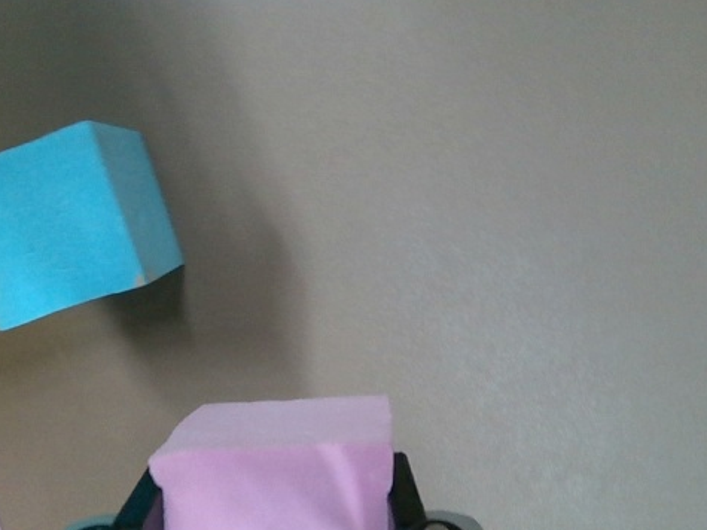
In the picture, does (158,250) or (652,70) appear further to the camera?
(652,70)

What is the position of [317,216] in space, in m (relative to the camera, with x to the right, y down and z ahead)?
(-0.016, -0.022, 0.261)

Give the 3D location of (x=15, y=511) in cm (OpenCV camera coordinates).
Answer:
(-16.8, 12.2, 27.3)

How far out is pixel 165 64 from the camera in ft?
0.808

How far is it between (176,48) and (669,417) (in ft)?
0.941

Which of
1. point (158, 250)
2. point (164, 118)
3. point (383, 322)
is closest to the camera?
point (158, 250)

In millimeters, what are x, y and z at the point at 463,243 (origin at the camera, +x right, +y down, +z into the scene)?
(50, -10, 266)

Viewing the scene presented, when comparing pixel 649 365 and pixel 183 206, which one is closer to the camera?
pixel 183 206

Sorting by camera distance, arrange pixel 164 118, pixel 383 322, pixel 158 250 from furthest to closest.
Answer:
pixel 383 322, pixel 164 118, pixel 158 250

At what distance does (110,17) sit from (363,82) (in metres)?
0.113

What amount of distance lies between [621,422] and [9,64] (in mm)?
327

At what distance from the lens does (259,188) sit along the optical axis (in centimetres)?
25.7

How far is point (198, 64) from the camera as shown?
9.74 inches

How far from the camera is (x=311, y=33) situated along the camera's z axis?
0.248 m

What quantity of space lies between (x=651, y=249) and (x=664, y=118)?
0.193 feet

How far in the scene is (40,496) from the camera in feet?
0.895

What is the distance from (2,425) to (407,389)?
0.196m

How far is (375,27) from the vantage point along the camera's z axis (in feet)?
0.819

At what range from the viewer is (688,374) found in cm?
28.3

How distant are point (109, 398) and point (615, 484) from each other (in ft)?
0.821

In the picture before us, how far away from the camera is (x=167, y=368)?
0.876 ft

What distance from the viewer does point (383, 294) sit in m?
0.268
